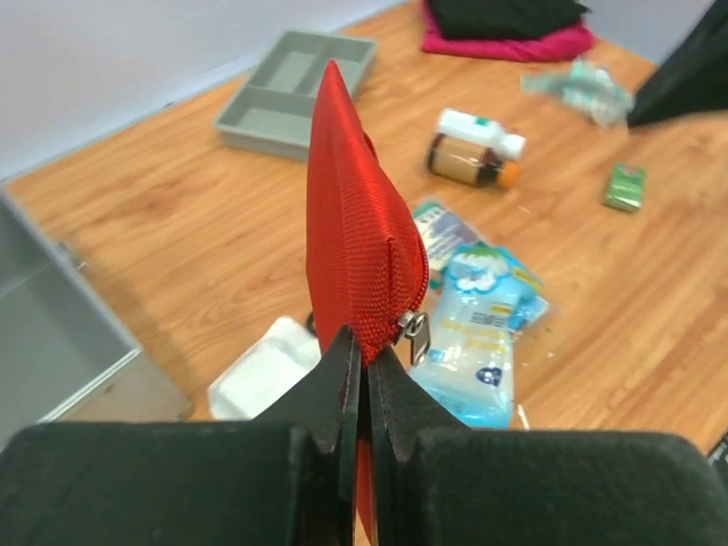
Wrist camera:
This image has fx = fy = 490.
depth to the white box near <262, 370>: 0.43 meters
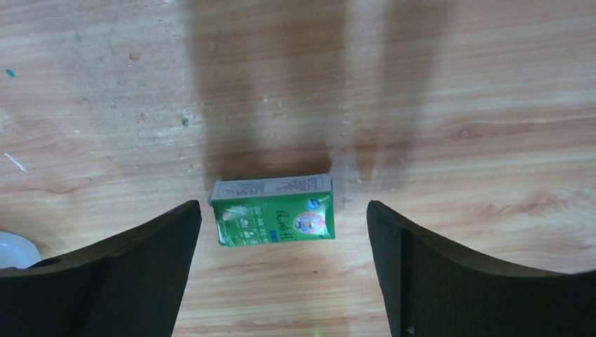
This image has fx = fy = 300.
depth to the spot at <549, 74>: 0.11 meters
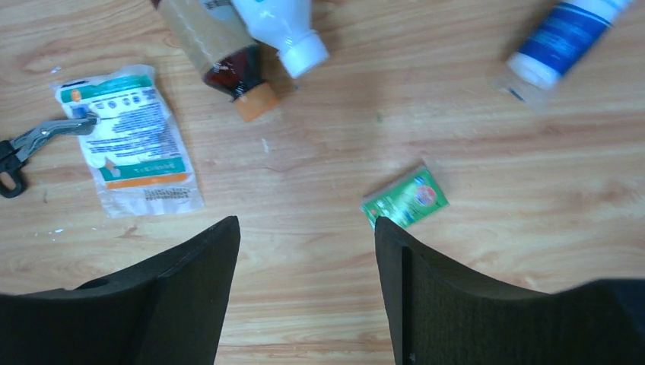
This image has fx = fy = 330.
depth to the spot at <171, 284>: 0.08 meters
